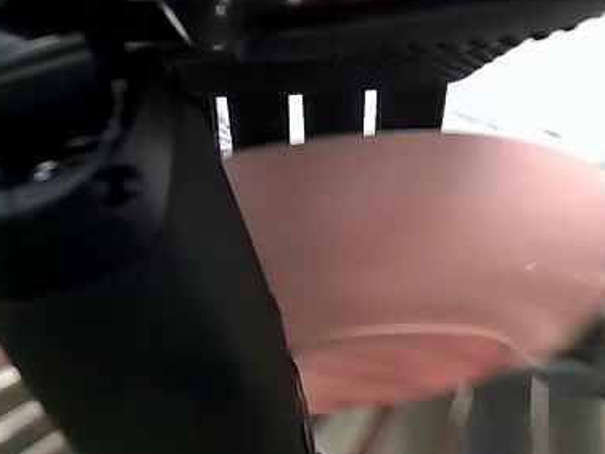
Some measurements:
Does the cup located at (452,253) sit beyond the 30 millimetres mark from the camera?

yes

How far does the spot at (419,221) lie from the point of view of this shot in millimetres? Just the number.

77

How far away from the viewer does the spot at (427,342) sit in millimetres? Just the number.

83

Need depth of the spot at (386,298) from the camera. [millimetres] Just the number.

79

